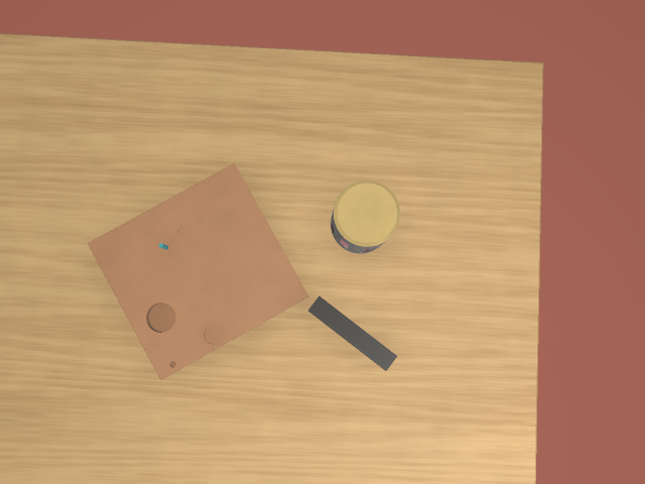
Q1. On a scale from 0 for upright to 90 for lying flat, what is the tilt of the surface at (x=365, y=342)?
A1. 90 degrees.

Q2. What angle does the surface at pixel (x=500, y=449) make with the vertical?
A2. 90 degrees.

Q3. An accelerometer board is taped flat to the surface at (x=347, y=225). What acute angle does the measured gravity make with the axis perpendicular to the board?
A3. 1 degree.

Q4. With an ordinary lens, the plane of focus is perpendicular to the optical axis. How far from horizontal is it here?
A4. 5 degrees.

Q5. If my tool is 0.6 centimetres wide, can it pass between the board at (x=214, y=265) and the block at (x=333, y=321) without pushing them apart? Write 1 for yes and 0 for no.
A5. 1

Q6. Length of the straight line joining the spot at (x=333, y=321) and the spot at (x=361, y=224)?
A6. 11.3 centimetres.

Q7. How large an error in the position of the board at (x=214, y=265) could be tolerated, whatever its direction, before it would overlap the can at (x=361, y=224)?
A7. 6.3 centimetres.

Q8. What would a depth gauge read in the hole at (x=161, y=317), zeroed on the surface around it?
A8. 1.5 centimetres.

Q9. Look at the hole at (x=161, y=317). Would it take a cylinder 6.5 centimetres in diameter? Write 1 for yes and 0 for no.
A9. 0

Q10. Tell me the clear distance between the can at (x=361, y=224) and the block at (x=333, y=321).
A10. 6.7 centimetres.

